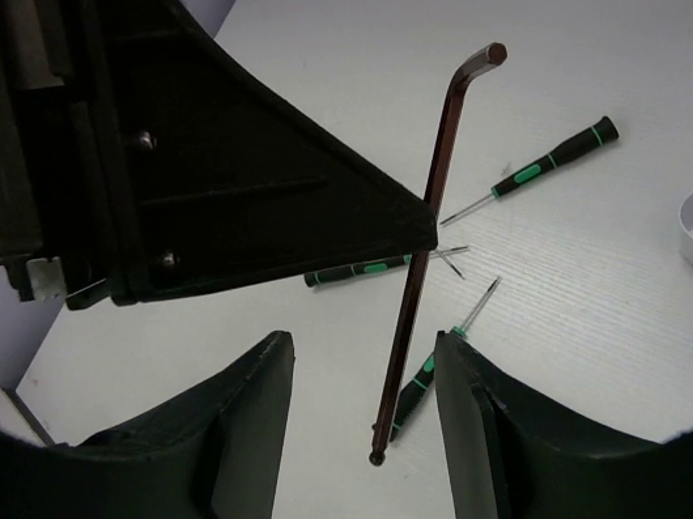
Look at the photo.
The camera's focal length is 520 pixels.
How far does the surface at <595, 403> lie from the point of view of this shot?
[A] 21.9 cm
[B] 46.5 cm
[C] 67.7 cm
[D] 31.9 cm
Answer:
[D] 31.9 cm
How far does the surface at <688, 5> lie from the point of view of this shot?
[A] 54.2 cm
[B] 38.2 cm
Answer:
[B] 38.2 cm
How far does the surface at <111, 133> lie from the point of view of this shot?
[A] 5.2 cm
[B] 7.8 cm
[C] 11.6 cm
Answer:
[C] 11.6 cm
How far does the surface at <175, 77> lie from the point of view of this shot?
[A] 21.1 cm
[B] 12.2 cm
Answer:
[B] 12.2 cm
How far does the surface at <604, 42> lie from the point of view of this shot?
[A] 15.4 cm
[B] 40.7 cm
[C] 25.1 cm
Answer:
[B] 40.7 cm
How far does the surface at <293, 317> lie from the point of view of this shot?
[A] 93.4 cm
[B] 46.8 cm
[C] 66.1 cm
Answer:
[B] 46.8 cm
